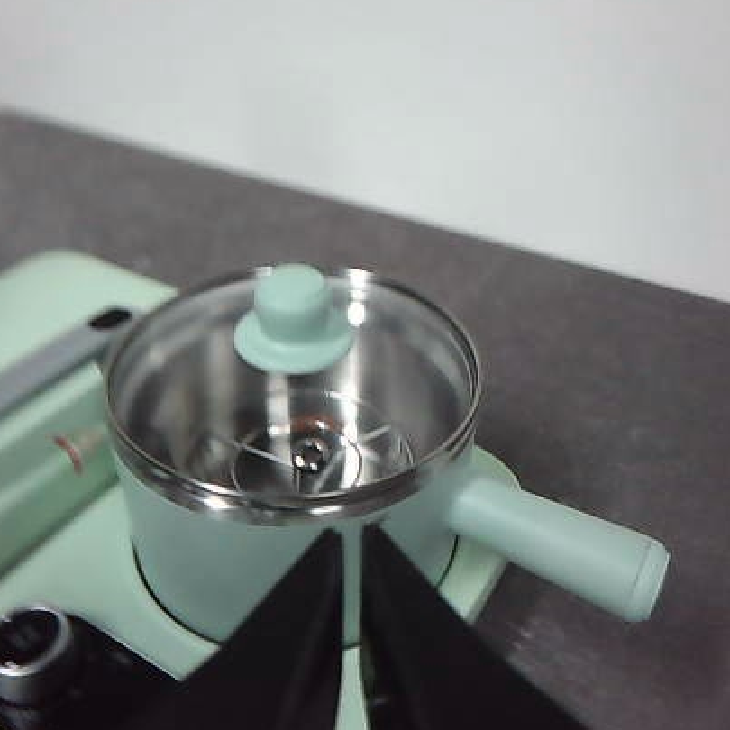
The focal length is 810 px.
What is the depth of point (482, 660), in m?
0.083
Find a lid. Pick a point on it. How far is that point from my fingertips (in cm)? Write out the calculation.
Where the fingertips would meet: at (354, 554), depth ≈ 12.3 cm
Lid: at (287, 393), depth ≈ 40.8 cm
Ahead = object depth - fingertip depth = 40.8 - 12.3 = 28.5 cm
Right of the fingertips ≈ -3.1 cm
Down from the fingertips ≈ -1.2 cm
Straight-line distance = √(ahead² + right² + down²) = √(28.5² + (-3.1)² + (-1.2)²) = 28.7 cm
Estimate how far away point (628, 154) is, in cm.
65.9
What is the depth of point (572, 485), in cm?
49.9
